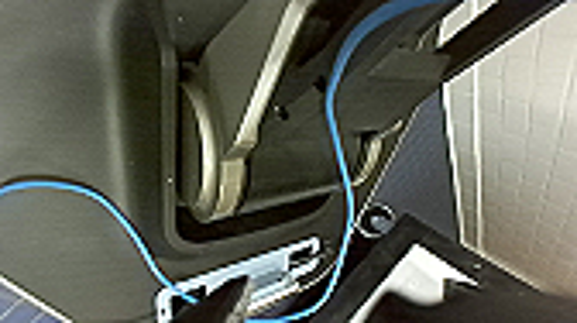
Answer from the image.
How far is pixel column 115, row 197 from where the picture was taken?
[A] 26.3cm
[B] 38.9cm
A
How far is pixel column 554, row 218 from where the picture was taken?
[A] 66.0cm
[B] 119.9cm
B
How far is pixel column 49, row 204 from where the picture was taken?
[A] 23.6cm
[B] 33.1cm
A
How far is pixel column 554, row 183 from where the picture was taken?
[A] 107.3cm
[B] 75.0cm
A
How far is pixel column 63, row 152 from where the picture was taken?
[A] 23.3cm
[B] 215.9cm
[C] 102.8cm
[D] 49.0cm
A
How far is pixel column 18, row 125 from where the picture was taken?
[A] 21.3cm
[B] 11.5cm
A
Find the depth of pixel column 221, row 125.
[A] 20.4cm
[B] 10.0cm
A
